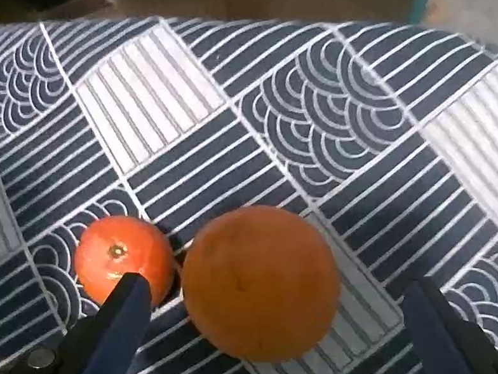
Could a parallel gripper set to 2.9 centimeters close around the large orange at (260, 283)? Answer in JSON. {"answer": false}
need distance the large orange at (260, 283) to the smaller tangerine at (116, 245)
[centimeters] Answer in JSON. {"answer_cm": 6.2}
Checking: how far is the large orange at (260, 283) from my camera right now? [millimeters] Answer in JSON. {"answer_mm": 132}
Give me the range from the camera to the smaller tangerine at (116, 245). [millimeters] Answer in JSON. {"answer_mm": 149}
